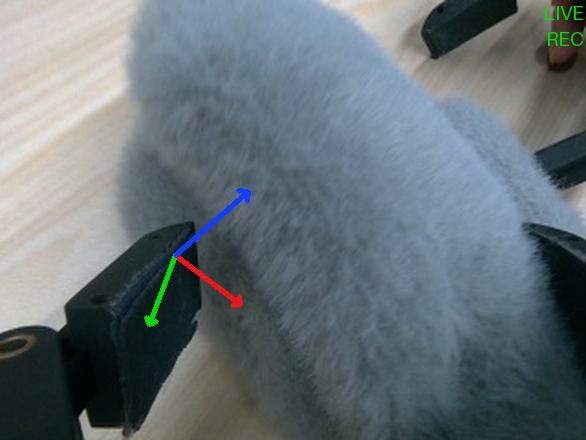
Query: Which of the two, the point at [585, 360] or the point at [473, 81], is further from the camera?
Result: the point at [473, 81]
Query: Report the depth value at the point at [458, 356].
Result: 75 millimeters
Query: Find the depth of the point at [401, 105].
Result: 90 millimeters
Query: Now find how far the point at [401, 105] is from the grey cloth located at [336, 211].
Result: 31 millimeters
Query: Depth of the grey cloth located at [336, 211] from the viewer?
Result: 82 millimeters
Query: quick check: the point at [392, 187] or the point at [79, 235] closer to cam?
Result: the point at [392, 187]
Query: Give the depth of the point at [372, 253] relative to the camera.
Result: 78 millimeters
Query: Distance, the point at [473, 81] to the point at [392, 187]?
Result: 133 millimeters
